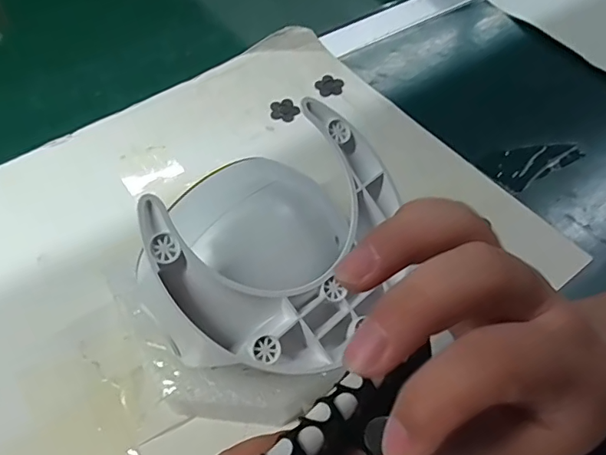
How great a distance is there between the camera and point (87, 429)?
290mm

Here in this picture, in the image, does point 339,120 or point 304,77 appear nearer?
point 339,120

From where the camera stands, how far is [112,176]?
40.4 cm

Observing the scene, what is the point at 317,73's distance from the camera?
478 mm

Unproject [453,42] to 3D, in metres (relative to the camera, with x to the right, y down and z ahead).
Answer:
(0.151, -0.186, 0.508)

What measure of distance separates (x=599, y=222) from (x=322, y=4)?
0.376 m

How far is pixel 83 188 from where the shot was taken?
398mm

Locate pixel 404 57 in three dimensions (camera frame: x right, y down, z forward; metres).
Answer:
(0.100, -0.168, 0.500)

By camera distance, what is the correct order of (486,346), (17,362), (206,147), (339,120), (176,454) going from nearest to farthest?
(486,346)
(339,120)
(176,454)
(17,362)
(206,147)

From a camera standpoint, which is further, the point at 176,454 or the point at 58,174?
the point at 58,174

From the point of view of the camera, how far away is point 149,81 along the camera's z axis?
1.614 feet

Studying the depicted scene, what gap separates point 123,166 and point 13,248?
0.337 ft

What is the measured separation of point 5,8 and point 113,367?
0.624 m

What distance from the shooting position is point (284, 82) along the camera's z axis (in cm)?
47.6

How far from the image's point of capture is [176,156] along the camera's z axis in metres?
0.418

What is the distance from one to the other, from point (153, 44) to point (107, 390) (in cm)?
36.0

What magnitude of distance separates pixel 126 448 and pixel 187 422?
0.117 feet

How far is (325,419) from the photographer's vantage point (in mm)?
175

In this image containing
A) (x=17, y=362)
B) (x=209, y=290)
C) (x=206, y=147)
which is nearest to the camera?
(x=209, y=290)

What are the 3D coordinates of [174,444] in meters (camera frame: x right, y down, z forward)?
(-0.073, 0.124, 0.284)

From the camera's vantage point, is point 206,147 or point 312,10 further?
point 312,10

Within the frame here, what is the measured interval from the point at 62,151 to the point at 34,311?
146mm

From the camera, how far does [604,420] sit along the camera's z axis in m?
0.157
